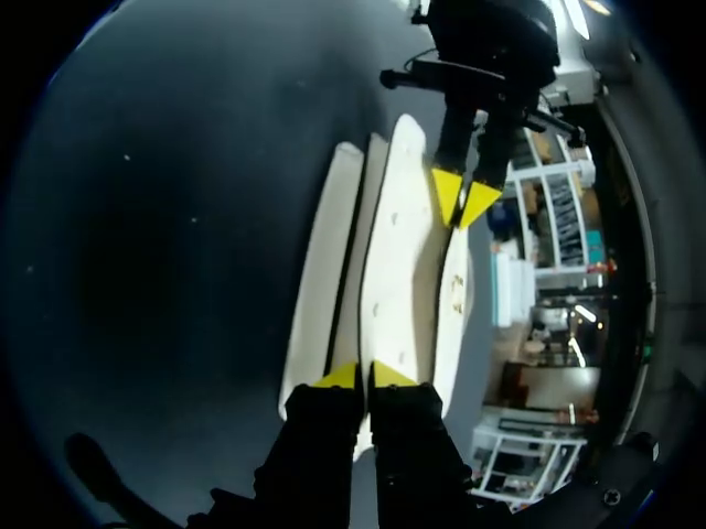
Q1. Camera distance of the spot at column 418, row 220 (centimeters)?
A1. 14 centimeters

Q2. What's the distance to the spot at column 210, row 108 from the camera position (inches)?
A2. 3 inches

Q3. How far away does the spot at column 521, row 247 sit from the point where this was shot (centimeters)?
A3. 231 centimeters

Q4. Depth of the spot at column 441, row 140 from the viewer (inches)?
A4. 5 inches

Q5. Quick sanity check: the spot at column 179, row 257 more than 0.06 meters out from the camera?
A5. yes

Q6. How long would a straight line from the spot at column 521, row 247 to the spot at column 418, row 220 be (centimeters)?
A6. 286 centimeters

